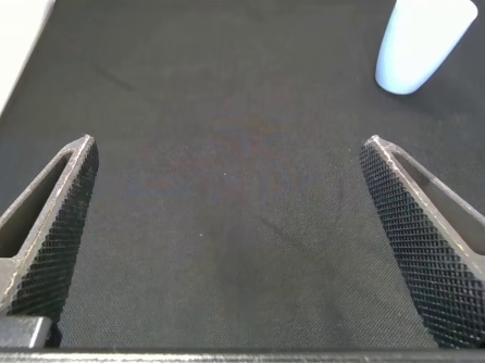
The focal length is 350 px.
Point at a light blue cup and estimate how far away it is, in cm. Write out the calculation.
Pixel: (428, 27)
Endpoints: (391, 18), (445, 57)
Span in pixels = √((445 − 391)² + (57 − 18)²) = 67 px
True span ≈ 7.2 cm
Depth = focal length × true span / span in pixels = 350 × 7.2 / 67 = 37.6 cm
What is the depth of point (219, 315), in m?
0.279
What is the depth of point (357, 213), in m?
0.333
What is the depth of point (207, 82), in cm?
45.1
